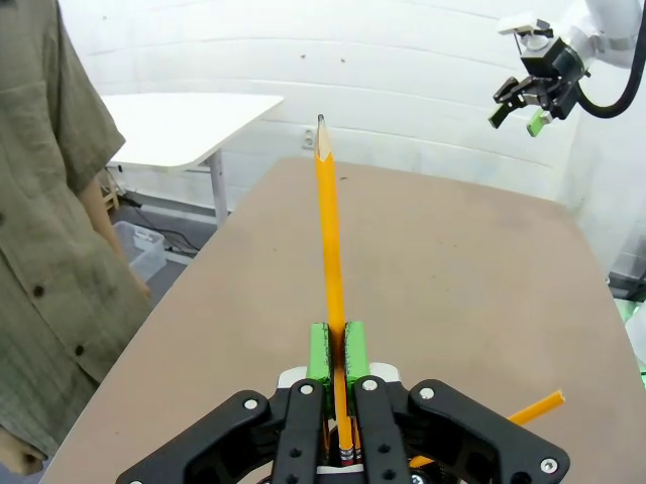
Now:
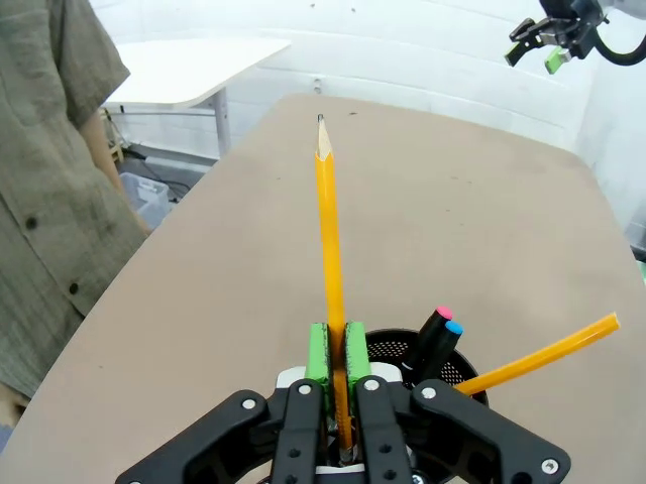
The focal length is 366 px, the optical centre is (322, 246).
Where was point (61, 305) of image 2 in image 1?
[68, 365]
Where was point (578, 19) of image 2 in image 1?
[560, 77]
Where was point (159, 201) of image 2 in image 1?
[156, 250]
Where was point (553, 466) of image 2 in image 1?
on the gripper
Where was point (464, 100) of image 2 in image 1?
[453, 146]
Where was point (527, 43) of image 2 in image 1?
[510, 104]
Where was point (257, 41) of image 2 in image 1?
[250, 97]
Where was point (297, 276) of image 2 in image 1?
[290, 350]
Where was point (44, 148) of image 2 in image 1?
[48, 219]
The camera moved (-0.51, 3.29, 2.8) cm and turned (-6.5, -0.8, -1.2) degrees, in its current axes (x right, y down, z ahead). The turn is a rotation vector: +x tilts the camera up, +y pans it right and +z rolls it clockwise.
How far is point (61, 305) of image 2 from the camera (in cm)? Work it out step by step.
In image 1: (68, 365)
Lens distortion: too large to triangulate
Depth by eye ≈ 37.0 cm
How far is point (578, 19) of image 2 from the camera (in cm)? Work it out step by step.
In image 1: (560, 77)
Lens distortion: too large to triangulate
Depth by eye ≈ 34.2 cm
